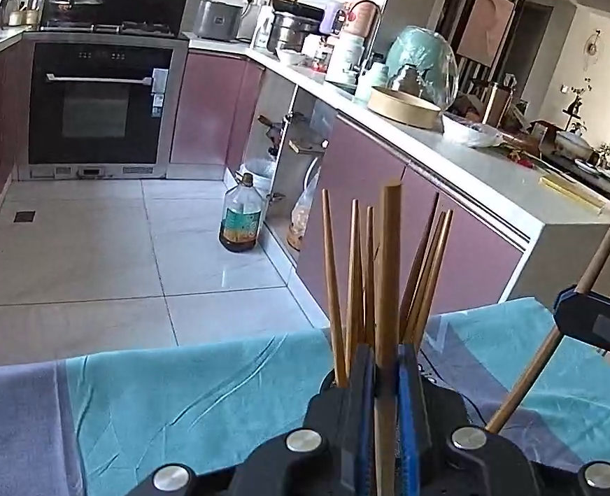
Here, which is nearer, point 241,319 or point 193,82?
point 241,319

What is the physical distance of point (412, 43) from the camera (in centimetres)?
146.8

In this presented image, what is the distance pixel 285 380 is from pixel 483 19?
353.7 centimetres

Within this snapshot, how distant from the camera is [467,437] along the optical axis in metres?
0.072

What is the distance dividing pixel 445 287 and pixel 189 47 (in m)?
1.723

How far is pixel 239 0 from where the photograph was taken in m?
2.303

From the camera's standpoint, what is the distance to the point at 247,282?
165.5cm

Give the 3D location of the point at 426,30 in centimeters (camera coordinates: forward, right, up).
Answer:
(148.9, 44.8, 86.1)

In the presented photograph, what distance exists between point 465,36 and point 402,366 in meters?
3.544

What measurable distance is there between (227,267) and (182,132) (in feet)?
2.905

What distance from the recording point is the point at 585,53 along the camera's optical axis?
343.6 centimetres

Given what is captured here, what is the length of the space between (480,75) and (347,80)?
2.267m

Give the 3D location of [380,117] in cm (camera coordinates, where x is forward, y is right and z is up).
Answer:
(108.5, 19.1, 34.3)

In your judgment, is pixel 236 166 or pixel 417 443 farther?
pixel 236 166

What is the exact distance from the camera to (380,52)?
161.4cm

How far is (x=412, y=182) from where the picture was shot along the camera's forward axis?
98.6 cm

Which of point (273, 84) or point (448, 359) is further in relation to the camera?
point (273, 84)

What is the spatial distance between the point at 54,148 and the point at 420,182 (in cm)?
185.4

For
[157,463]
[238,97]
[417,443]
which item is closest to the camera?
[417,443]

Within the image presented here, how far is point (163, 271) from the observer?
1597mm

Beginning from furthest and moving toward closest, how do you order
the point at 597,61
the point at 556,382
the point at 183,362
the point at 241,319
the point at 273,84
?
the point at 597,61
the point at 273,84
the point at 241,319
the point at 556,382
the point at 183,362

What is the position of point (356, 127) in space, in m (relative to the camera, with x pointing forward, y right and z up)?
(1.207, 0.143, 0.348)

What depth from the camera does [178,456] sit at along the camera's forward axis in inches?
10.78
